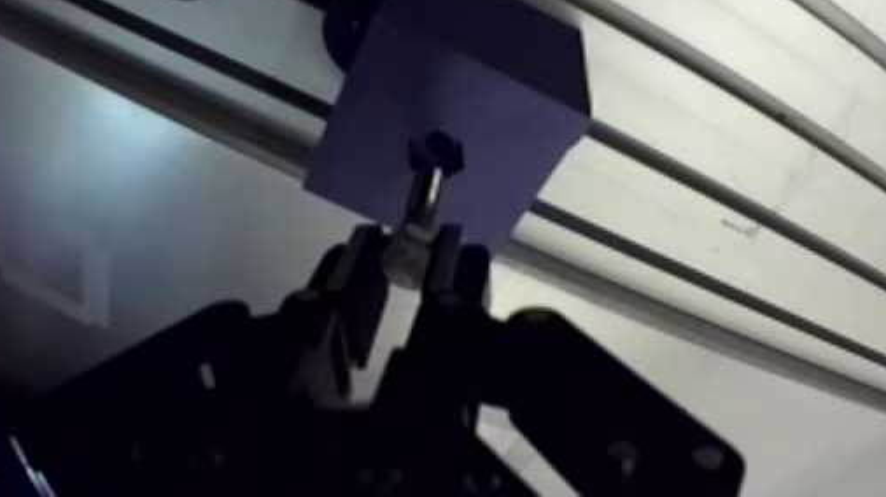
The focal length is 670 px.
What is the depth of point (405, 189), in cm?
22.9
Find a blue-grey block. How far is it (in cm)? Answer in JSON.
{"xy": [466, 70], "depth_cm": 20.2}
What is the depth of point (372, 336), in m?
0.157
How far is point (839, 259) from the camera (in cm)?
34.2
